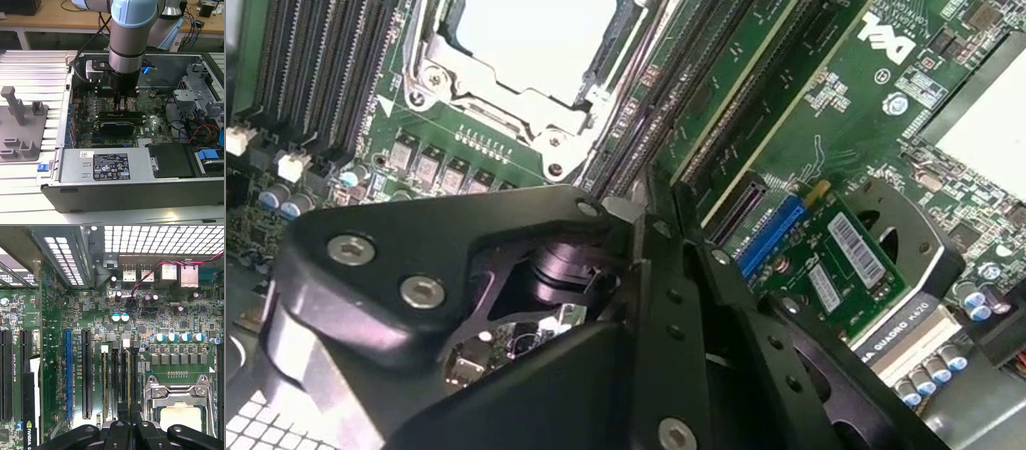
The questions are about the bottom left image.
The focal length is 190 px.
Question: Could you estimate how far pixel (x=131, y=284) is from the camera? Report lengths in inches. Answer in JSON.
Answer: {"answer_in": 7.4}

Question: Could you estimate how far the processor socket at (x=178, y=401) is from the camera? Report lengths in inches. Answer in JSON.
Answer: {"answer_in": 7.4}

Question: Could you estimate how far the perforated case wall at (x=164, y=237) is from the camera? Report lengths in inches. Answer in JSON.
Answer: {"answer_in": 5.3}

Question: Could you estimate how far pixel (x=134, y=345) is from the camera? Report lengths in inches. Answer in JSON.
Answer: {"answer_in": 7.0}

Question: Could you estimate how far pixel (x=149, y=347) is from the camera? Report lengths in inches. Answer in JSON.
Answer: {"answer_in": 7.7}

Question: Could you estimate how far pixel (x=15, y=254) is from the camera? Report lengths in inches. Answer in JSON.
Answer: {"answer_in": 4.5}

